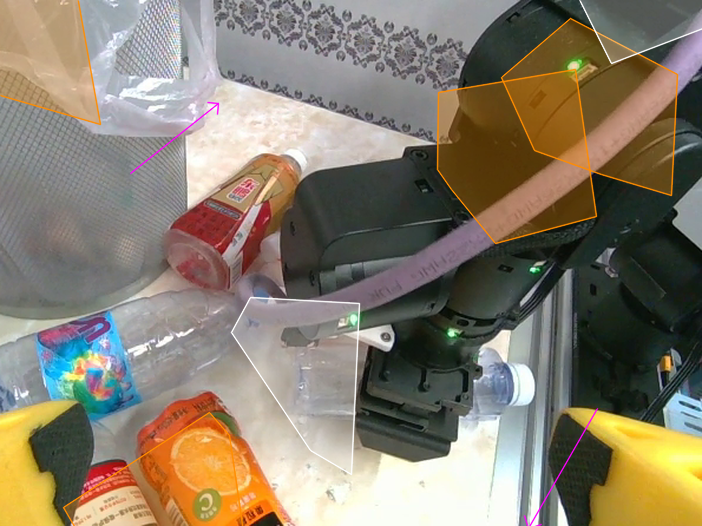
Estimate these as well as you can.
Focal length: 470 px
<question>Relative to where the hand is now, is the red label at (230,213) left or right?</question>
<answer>The red label at (230,213)? left.</answer>
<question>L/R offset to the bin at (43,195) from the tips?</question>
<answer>My estimate is 174 millimetres to the left.</answer>
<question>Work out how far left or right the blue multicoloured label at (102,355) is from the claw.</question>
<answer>139 millimetres to the left, more or less.</answer>
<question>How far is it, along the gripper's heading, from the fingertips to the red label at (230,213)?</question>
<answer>About 303 millimetres.</answer>
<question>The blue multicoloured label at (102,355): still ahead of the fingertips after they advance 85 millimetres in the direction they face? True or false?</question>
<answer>true</answer>
